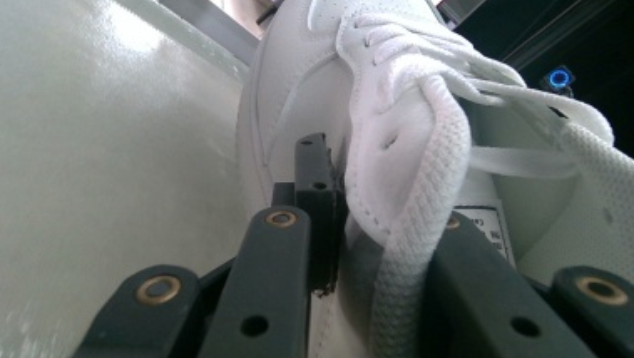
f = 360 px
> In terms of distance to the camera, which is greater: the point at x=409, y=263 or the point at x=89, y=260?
point at x=89, y=260
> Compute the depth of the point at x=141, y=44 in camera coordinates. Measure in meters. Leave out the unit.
0.227
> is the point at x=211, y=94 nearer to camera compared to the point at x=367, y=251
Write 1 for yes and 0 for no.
0
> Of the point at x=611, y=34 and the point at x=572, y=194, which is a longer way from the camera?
point at x=611, y=34
